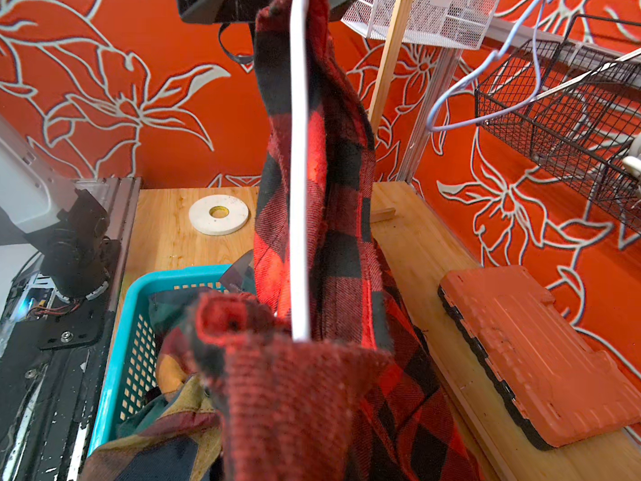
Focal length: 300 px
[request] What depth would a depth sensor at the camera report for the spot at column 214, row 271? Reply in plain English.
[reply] Approximately 41.1 cm.
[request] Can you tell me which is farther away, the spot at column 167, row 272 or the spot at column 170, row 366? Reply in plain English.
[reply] The spot at column 167, row 272 is deeper.
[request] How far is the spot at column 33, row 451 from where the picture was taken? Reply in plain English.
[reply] The depth is 32.6 cm.
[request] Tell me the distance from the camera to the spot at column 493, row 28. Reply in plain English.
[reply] It's roughly 62.2 cm from the lens.
